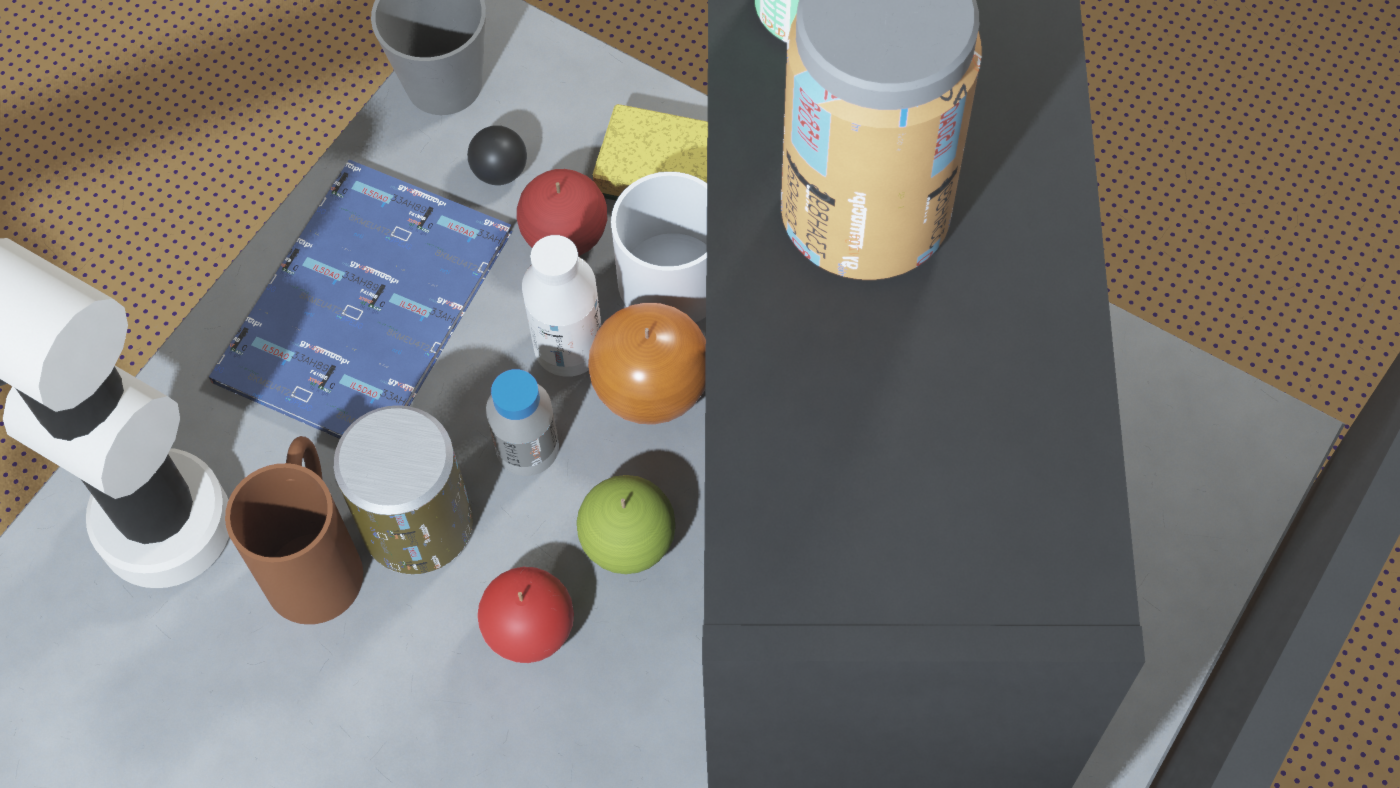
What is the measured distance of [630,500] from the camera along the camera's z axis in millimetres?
1252

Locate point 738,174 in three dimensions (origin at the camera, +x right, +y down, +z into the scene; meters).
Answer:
(0.016, -0.091, 0.819)

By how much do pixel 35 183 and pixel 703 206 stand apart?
134.1 cm

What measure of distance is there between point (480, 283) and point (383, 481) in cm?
23.1

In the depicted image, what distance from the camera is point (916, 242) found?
77.1 centimetres

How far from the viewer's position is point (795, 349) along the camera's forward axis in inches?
30.78

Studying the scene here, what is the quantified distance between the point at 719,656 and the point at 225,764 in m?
0.61

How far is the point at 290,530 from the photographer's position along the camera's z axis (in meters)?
1.29

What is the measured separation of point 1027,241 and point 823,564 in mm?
165

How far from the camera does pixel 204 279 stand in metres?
2.35

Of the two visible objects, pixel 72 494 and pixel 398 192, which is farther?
pixel 398 192

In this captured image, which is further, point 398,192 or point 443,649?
point 398,192

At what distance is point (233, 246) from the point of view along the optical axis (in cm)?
236.6

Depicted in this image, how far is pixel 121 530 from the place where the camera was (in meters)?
1.26

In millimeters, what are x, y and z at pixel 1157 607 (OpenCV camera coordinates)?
(297, 139, 1277)

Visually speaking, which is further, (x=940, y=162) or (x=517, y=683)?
(x=517, y=683)

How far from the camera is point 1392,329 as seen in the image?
229.1 centimetres
